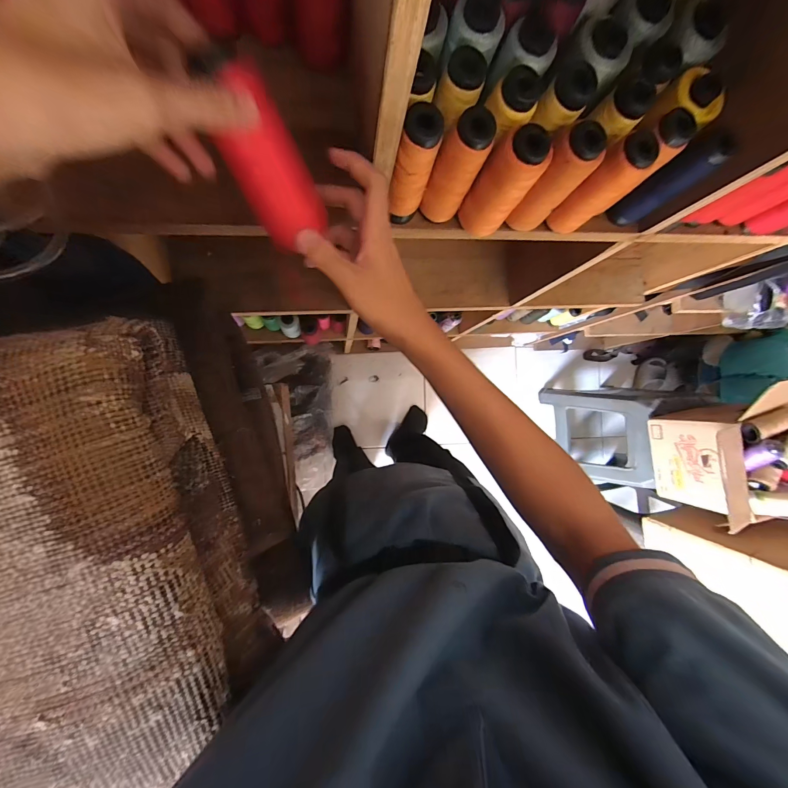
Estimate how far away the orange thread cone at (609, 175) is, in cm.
33.9
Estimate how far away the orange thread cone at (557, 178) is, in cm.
32.9
